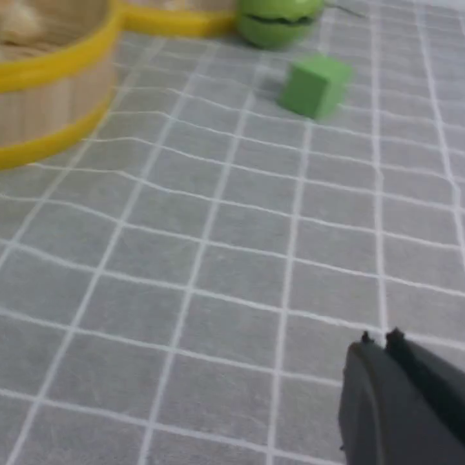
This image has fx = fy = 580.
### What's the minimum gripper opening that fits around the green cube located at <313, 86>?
Something like 4.8 centimeters.

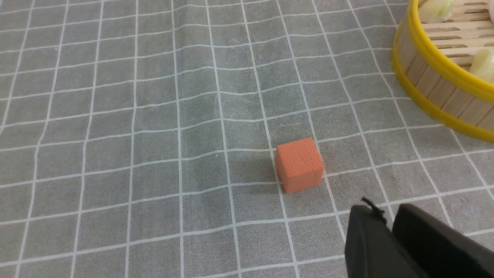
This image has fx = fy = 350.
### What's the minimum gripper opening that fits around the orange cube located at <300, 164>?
Something like 4.4 centimeters.

